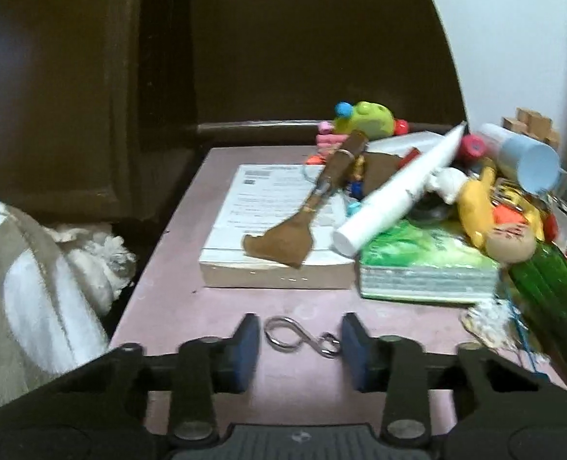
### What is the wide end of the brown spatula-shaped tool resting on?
The thick white book

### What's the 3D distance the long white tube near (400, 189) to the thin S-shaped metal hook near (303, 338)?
That's roughly 0.097 metres.

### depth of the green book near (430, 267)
That's 0.167 metres.

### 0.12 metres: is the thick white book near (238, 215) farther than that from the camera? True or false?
true

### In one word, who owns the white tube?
Unknown

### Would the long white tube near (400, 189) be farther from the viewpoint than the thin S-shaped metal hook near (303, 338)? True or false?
true

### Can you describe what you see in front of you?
I see a pale pinkish surface with a small curled metal hook lying between my gripper's dark fingers. Behind it are a thick white book, a green book-like item, a brown spatula-shaped tool, a white tube and a pile of colourful toys and odds and ends. Pale fabric hangs at the left, and a dark panel stands at the back.

